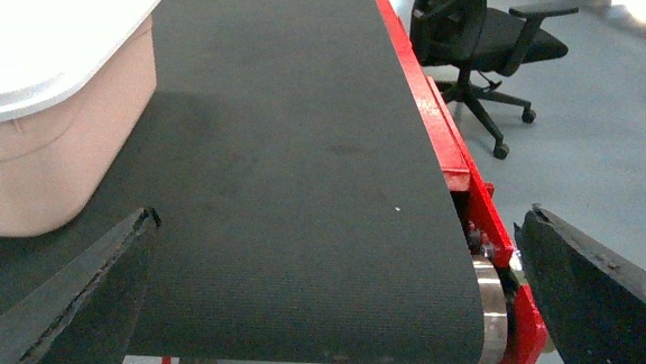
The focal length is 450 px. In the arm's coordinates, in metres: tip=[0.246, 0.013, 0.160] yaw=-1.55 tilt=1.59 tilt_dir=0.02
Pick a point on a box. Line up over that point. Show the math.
Box: at (35, 155)
Where the gripper would land: below the image
Offset right in the image ≈ -0.199 m
Offset up in the image ≈ 0.190 m
Image right, in the arm's axes = (cos(yaw), sin(yaw)) = (cos(-1.55), sin(-1.55)) = (0.021, -1.000)
Image up, in the arm's axes = (-sin(yaw), cos(yaw)) = (1.000, 0.021)
Move = offset right · image right + offset up · image up = -0.199 · (0.021, -1.000) + 0.190 · (1.000, 0.021) = (0.186, 0.203) m
Goal = tip + move = (0.246, 0.013) + (0.186, 0.203) = (0.432, 0.216) m
Distance to move = √(0.186² + 0.203²) = 0.275 m
Lined up before the move (within 0.02 m)? 0.275 ≥ 0.02, so no
